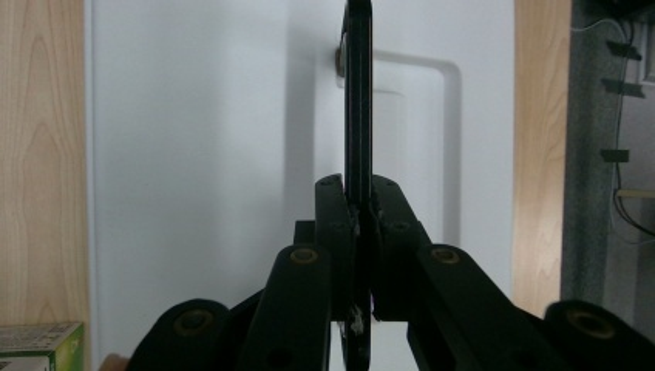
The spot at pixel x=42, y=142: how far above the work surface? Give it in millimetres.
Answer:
approx. 0 mm
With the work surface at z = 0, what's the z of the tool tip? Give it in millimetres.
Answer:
approx. 171 mm
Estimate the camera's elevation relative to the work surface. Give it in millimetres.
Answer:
approx. 277 mm
